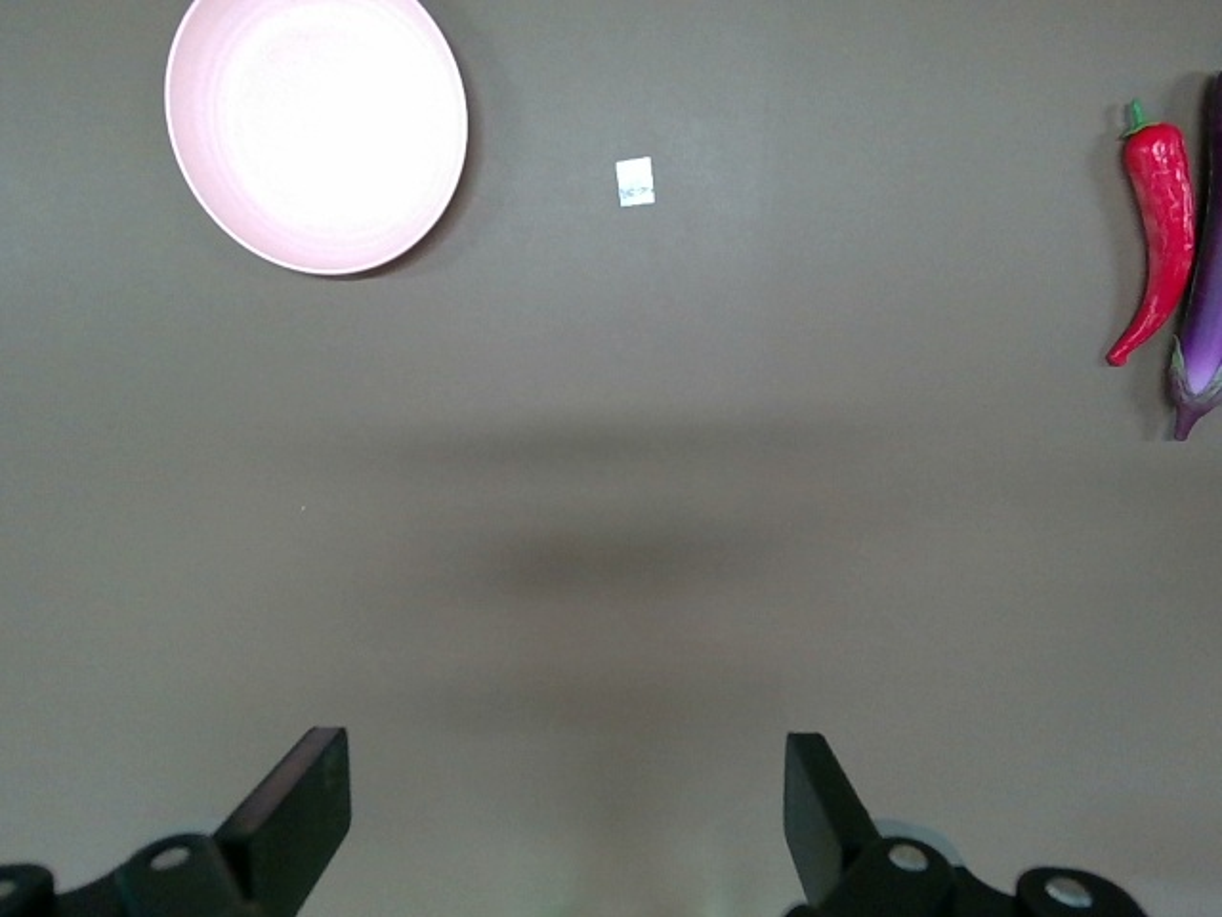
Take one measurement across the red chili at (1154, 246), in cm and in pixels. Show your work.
Actual span ≈ 14.1 cm
Edge pixels: (1147, 339), (1165, 124)
Apparent span = √((1165 − 1147)² + (339 − 124)²) = 216 px
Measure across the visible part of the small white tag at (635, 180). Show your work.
Actual span ≈ 3.1 cm
Edge pixels: (633, 160), (638, 206)
Apparent span = √((638 − 633)² + (206 − 160)²) = 46 px
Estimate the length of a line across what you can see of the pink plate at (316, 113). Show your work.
Actual span ≈ 19.8 cm
Edge pixels: (170, 137), (466, 137)
Apparent span = 466 − 170 = 296 px
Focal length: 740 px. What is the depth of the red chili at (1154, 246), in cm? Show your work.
Distance from the camera = focal length × actual span ÷ apparent span = 740 × 14.1 ÷ 216 = 48.3 cm
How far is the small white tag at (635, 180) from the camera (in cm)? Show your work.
Distance from the camera = focal length × actual span ÷ apparent span = 740 × 3.1 ÷ 46 = 49.9 cm
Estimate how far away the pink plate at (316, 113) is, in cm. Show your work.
Distance from the camera = focal length × actual span ÷ apparent span = 740 × 19.8 ÷ 296 = 49.5 cm
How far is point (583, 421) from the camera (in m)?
0.55
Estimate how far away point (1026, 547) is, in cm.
57.2
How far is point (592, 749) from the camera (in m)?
0.62
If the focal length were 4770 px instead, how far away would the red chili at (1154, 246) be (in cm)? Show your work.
Distance from the camera = focal length × actual span ÷ apparent span = 4770 × 14.1 ÷ 216 = 311.4 cm
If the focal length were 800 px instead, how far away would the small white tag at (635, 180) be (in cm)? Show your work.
Distance from the camera = focal length × actual span ÷ apparent span = 800 × 3.1 ÷ 46 = 53.9 cm
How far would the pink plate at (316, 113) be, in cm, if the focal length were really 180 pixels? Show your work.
Distance from the camera = focal length × actual span ÷ apparent span = 180 × 19.8 ÷ 296 = 12.0 cm
